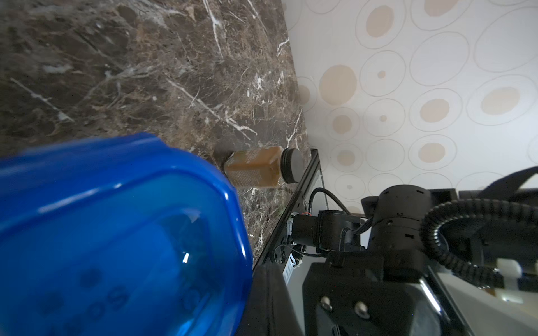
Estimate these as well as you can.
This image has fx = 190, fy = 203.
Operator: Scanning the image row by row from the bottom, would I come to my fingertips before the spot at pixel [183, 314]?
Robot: no
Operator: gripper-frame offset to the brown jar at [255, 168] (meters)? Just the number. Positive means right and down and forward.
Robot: [-0.015, 0.025, 0.158]
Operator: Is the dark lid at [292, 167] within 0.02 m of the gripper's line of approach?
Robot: no
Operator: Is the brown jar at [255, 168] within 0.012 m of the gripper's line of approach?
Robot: no
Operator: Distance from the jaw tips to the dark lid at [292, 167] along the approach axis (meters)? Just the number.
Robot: 0.141
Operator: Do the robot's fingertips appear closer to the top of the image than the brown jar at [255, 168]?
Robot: no
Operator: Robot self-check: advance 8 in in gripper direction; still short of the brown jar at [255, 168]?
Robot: no
